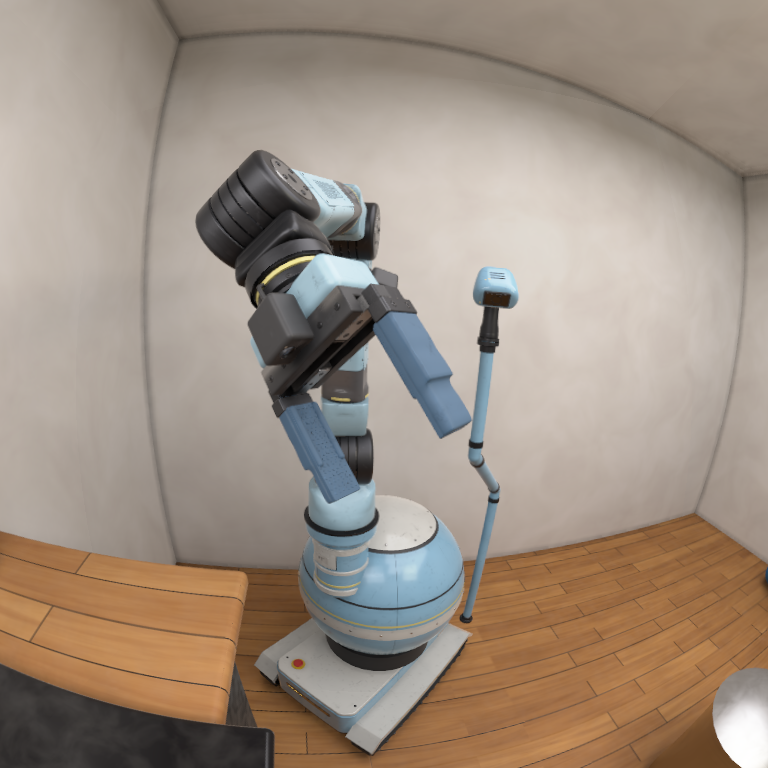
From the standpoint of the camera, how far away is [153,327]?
1.456 meters

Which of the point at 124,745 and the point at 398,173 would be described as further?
the point at 398,173

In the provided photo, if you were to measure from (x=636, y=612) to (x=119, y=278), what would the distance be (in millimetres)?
2737

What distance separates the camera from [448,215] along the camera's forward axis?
1.538 metres

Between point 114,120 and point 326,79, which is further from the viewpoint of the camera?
point 326,79

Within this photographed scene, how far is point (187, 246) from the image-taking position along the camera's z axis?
4.605 ft

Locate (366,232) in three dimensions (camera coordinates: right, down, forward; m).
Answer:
(-0.031, -0.268, 0.660)

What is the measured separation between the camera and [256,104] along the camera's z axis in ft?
4.255

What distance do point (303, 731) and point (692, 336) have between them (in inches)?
110.48

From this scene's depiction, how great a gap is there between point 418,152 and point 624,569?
7.953 ft

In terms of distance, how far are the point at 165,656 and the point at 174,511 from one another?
1480 millimetres

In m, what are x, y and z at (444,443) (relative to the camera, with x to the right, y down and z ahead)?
(0.279, 0.274, 1.781)

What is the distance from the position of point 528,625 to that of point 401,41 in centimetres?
272.7

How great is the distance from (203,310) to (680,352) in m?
2.583

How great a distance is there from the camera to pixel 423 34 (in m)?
1.243

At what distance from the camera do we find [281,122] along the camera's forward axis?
1.337m

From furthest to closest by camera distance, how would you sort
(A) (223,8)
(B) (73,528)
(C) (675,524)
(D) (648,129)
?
1. (C) (675,524)
2. (D) (648,129)
3. (A) (223,8)
4. (B) (73,528)

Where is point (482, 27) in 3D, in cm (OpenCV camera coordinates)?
(41.6, -150.4, 113.4)

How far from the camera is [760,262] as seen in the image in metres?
1.719

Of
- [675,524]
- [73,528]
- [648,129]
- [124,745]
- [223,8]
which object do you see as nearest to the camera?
[124,745]

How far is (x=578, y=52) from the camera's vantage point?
1154mm

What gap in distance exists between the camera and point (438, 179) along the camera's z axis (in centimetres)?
149.4
